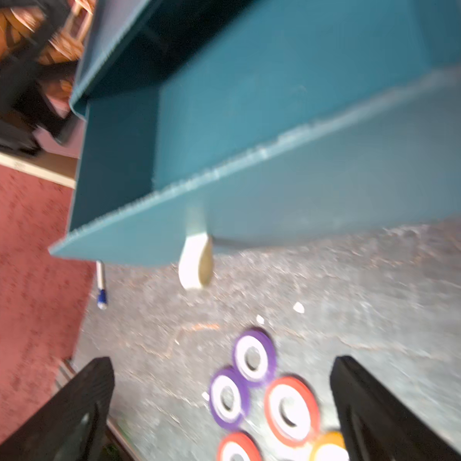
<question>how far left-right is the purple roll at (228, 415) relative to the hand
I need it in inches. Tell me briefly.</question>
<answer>Something like 0.4 in to the right.</answer>
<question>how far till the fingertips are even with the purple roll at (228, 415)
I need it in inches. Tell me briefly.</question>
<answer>4.2 in more.</answer>
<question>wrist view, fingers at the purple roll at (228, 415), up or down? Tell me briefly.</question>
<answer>Needs to go down.</answer>
